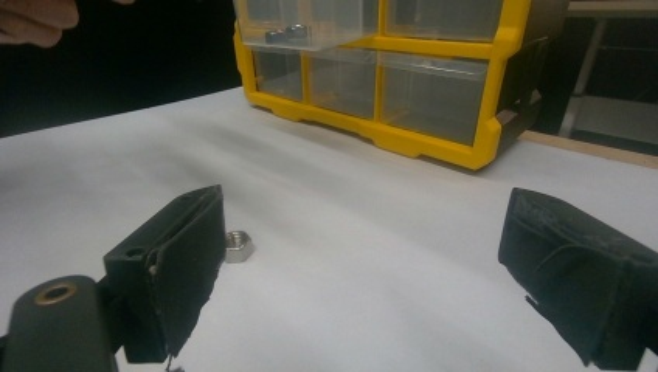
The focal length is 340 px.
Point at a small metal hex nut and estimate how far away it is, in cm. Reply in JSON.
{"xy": [239, 247], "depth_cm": 23.3}
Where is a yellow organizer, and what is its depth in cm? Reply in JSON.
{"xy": [457, 152], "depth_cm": 32.7}
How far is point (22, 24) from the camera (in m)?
0.23
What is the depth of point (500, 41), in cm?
26.8
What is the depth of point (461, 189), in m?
0.31
